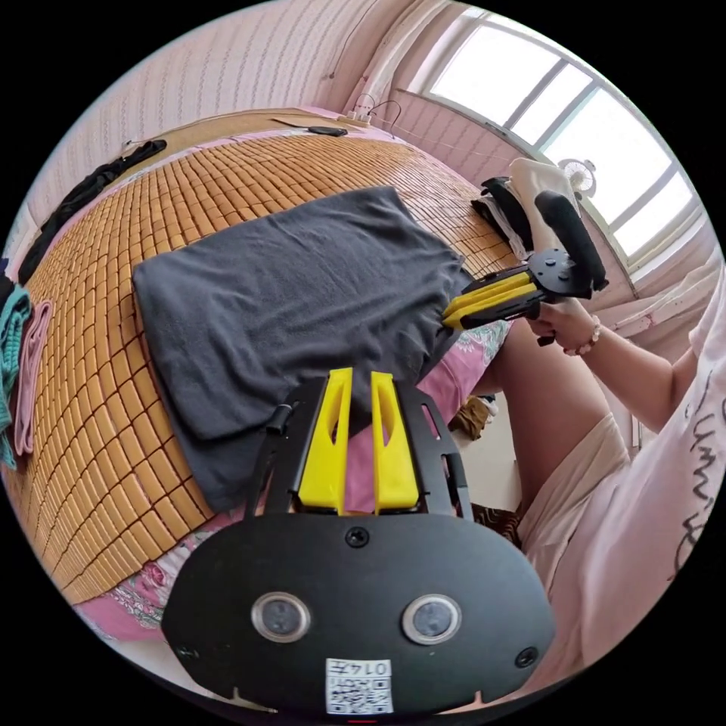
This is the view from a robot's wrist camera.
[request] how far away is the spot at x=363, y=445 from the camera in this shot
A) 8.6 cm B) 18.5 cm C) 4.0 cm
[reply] B)
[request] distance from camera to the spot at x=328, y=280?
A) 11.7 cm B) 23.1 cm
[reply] B)
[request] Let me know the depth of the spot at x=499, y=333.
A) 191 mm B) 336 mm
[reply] B)
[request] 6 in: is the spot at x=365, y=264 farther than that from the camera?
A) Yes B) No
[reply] A)
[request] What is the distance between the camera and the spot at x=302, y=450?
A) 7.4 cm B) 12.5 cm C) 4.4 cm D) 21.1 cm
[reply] A)
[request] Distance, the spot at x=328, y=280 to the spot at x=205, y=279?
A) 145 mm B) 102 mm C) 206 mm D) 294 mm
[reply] A)
